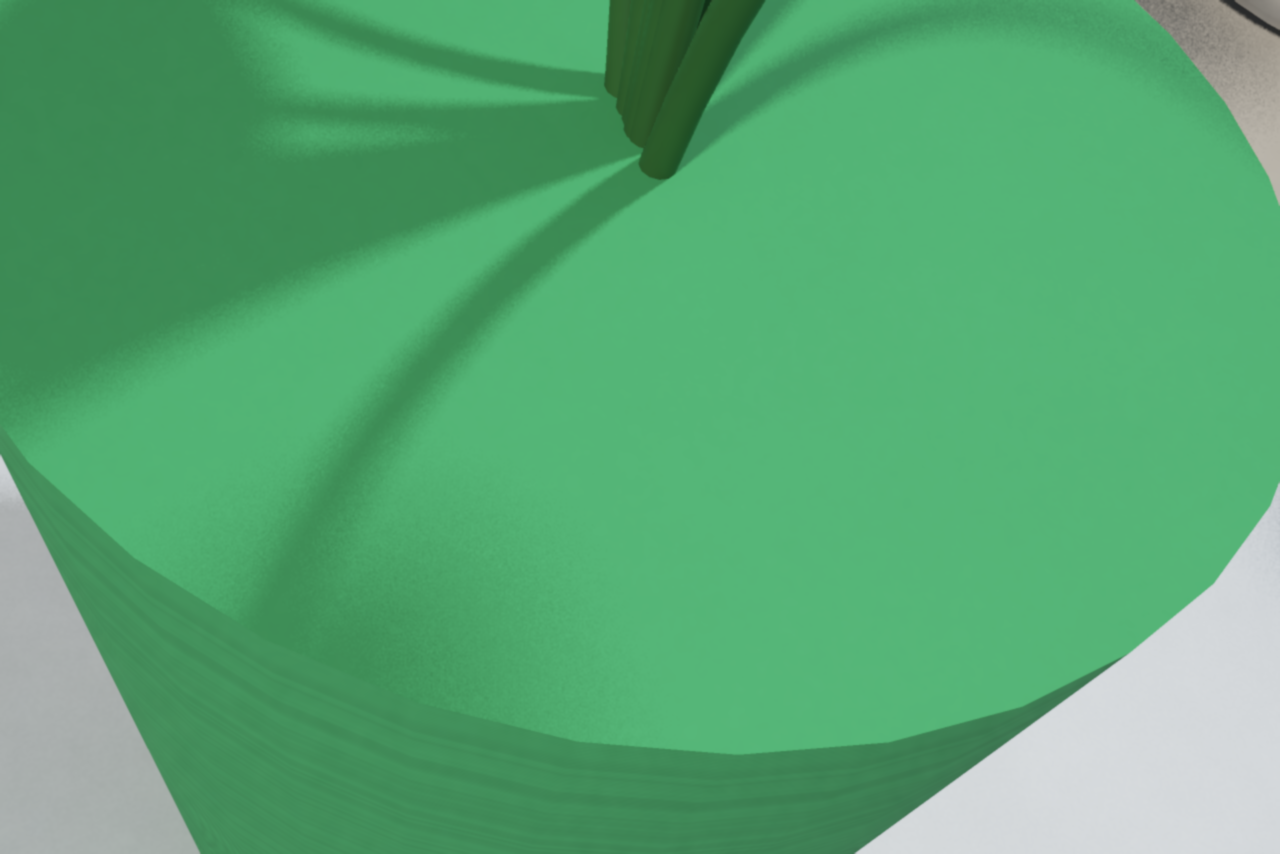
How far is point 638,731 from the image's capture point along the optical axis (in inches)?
4.96

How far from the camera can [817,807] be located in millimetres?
145

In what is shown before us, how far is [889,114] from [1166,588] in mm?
62

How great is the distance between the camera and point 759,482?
0.14 metres

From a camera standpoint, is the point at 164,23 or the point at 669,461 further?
the point at 164,23

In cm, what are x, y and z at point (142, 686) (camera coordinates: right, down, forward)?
(-5.0, 2.6, 16.4)

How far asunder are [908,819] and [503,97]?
0.15m

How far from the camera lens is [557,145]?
166mm

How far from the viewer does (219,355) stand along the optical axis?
141 millimetres

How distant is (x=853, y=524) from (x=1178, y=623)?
18.8cm

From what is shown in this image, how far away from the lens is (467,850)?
0.509 ft

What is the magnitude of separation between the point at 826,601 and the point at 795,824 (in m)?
0.03

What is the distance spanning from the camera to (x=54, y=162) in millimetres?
151

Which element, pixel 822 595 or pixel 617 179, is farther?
pixel 617 179

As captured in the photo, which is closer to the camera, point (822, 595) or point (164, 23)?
point (822, 595)

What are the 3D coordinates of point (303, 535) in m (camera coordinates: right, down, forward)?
(-0.027, 0.009, 0.131)

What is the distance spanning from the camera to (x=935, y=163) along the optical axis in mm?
176

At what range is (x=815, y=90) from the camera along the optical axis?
0.18 metres

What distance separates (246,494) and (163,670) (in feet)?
0.09

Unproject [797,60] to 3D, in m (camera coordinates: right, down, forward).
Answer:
(0.017, -0.041, 0.182)

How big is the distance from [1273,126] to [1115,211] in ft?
0.87
